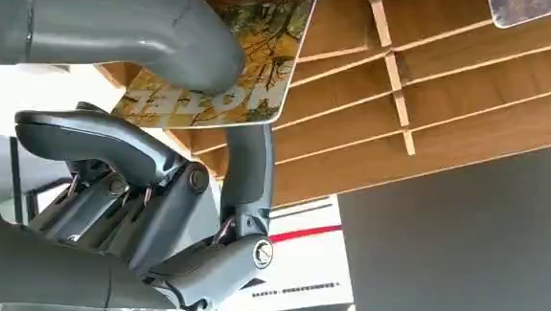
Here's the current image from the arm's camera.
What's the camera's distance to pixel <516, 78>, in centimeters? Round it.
Maybe 21 centimeters.
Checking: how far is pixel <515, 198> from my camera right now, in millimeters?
Approximately 275 millimeters.
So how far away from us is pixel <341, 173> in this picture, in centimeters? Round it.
I'd estimate 25 centimeters.
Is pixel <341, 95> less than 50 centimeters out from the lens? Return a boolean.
true
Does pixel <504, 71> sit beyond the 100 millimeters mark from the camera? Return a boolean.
true
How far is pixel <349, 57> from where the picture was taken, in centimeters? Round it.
Looks like 18 centimeters.
